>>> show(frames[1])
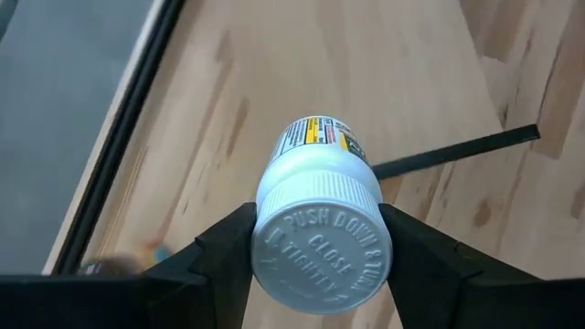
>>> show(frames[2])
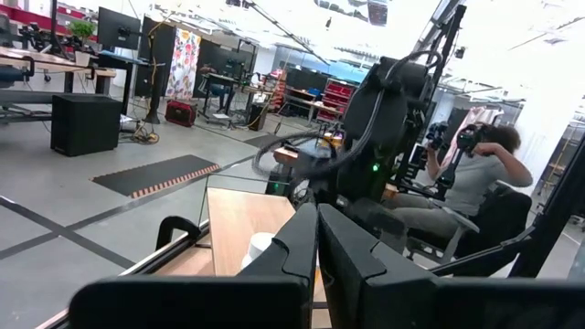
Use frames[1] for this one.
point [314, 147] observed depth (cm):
10.6
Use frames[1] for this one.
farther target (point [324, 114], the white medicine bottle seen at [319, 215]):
point [324, 114]
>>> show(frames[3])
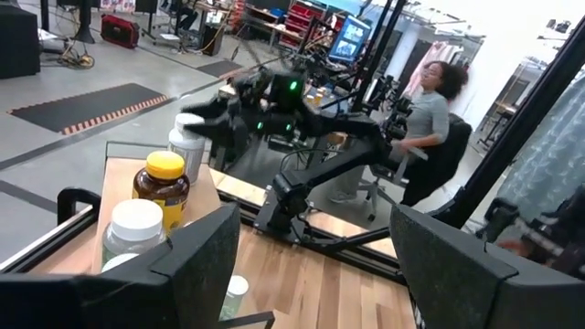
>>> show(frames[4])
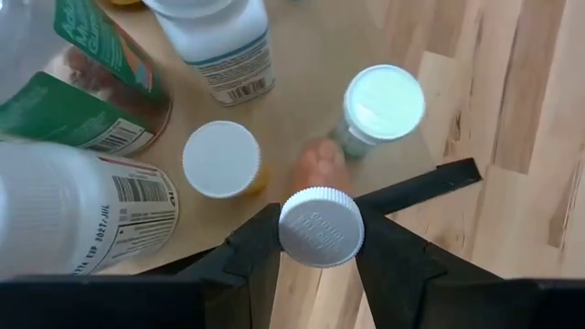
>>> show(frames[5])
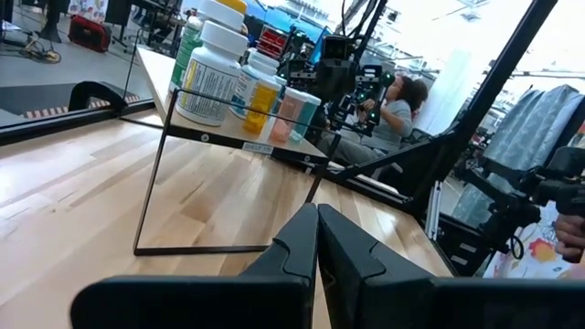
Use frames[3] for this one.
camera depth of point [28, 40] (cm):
271.1
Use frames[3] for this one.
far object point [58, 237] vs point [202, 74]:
point [202, 74]
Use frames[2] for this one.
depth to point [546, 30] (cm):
419.1
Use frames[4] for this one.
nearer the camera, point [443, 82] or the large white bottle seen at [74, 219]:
large white bottle seen at [74, 219]
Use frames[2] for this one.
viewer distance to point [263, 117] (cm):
596.9
